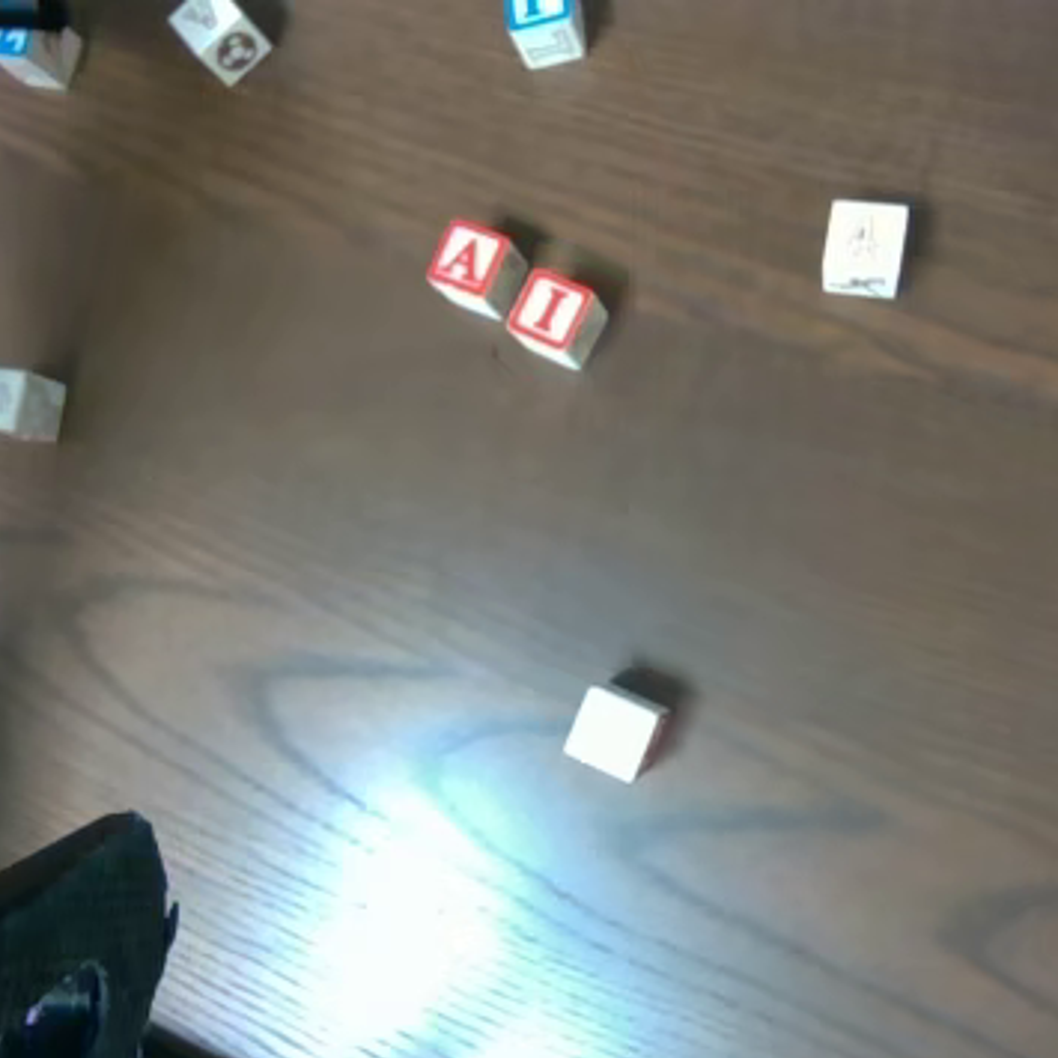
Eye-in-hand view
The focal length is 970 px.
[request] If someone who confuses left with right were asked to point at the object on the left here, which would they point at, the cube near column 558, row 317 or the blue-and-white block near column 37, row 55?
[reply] the cube
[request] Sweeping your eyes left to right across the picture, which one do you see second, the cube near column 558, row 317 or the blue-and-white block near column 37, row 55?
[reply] the cube
